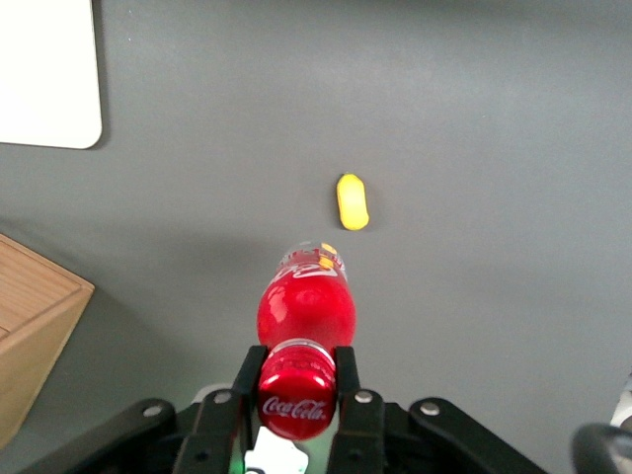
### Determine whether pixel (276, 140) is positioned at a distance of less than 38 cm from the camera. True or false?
False.

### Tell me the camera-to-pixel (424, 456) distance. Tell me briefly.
Depth: 9.6 cm.

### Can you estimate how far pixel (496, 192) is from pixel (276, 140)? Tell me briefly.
35.9 cm or so.

